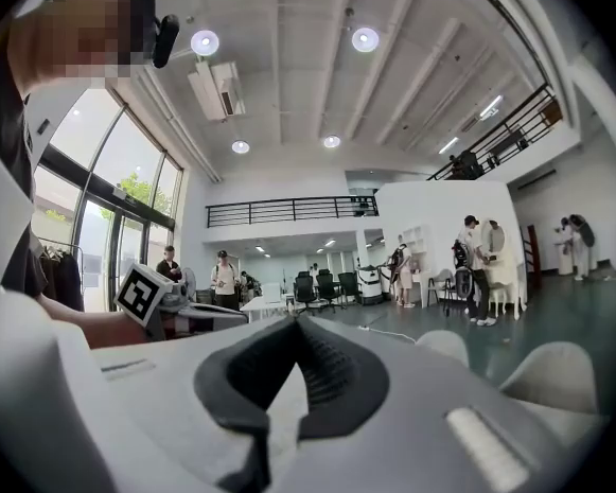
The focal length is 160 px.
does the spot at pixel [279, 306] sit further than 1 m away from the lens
yep
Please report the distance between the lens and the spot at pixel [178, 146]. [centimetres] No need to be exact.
around 323 cm
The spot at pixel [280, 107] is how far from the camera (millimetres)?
around 4082 mm
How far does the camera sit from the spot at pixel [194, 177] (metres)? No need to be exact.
around 4.25 m
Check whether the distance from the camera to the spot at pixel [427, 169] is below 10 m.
yep
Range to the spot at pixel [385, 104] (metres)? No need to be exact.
around 4.17 m
